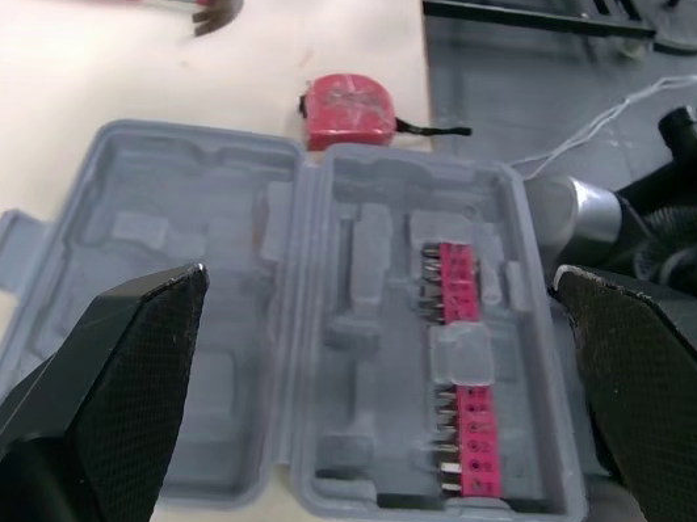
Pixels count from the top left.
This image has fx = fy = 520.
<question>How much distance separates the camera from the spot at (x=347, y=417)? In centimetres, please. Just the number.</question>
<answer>22.8</answer>
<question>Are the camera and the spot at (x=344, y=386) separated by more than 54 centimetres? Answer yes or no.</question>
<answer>no</answer>
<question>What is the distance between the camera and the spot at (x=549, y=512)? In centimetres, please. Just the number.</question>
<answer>21.7</answer>
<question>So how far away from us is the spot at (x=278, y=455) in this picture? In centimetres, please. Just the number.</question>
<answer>20.7</answer>
